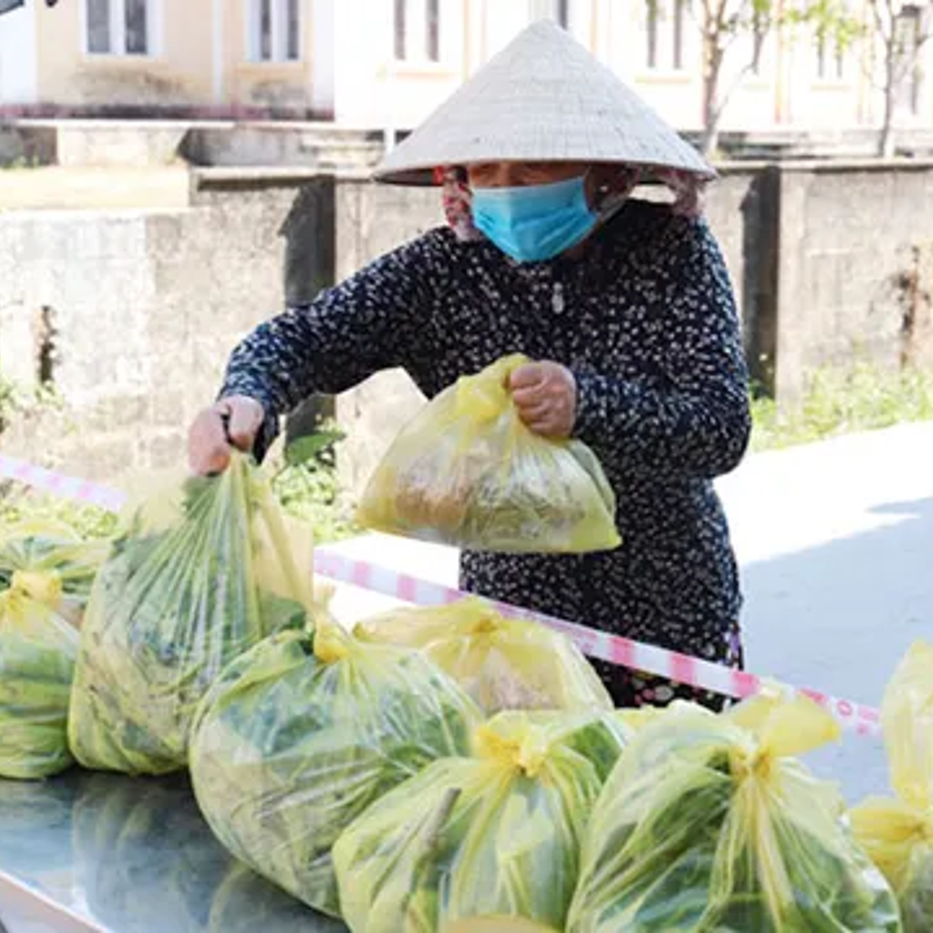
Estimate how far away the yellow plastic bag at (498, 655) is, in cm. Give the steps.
Endpoints: (378, 613), (612, 708)
Physical span ≈ 28.6 cm
Apparent span = √((612 − 378)² + (708 − 613)²) = 253 px
Focal length ≈ 1980 px
Depth = focal length × physical span / apparent span = 1980 × 28.6 / 253 = 223.8 cm
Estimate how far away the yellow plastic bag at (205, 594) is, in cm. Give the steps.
Endpoints: (274, 495), (69, 746)
Physical span ≈ 36.9 cm
Apparent span = √((274 − 69)² + (746 − 495)²) = 324 px
Depth = focal length × physical span / apparent span = 1980 × 36.9 / 324 = 225.5 cm
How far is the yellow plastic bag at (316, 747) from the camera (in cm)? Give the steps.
Endpoints: (414, 650), (249, 868)
Physical span ≈ 27.4 cm
Apparent span = √((414 − 249)² + (868 − 650)²) = 273 px
Depth = focal length × physical span / apparent span = 1980 × 27.4 / 273 = 198.7 cm
